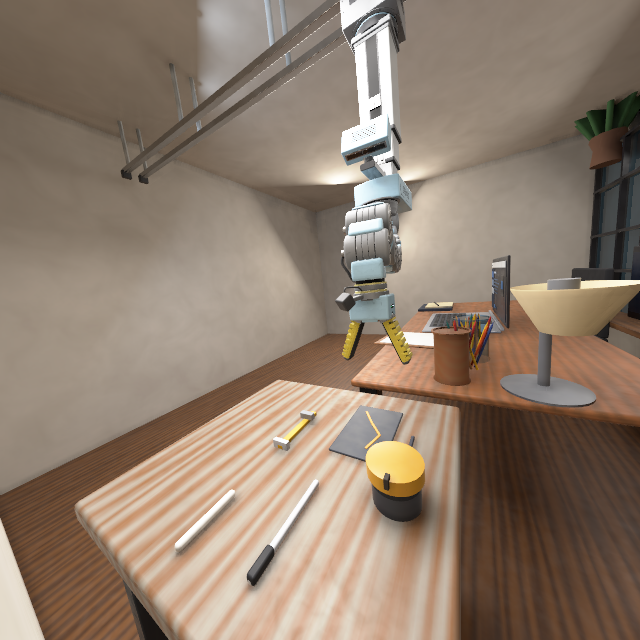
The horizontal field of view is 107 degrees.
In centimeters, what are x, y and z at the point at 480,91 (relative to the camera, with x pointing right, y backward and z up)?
(149.2, -218.2, 212.5)

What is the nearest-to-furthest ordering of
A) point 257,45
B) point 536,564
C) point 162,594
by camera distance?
point 162,594 < point 536,564 < point 257,45

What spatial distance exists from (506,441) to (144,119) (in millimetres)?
3904

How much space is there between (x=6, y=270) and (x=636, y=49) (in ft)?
17.003

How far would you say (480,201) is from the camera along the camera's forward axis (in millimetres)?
3819

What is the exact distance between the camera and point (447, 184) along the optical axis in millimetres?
3999

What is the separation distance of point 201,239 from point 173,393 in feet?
6.192

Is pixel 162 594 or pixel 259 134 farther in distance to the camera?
pixel 259 134

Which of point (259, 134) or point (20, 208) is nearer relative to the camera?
point (20, 208)

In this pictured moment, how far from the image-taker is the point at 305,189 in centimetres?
398.0

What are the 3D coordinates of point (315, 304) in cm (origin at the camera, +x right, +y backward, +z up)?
(-10.1, -528.4, 34.9)

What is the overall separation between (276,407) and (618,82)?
4247 mm

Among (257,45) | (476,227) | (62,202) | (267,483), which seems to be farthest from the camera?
(476,227)

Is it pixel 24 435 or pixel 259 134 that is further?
pixel 259 134

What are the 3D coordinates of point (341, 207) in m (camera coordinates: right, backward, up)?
(0.458, -5.004, 2.399)

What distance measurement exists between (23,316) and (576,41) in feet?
15.281

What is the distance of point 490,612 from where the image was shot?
843 mm

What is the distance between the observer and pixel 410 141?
2.881 m

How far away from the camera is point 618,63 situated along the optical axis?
2.032 metres

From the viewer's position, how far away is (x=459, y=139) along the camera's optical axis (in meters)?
2.957

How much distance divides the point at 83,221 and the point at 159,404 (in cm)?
186.7

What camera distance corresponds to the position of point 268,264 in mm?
4008

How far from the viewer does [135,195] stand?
7.793 feet
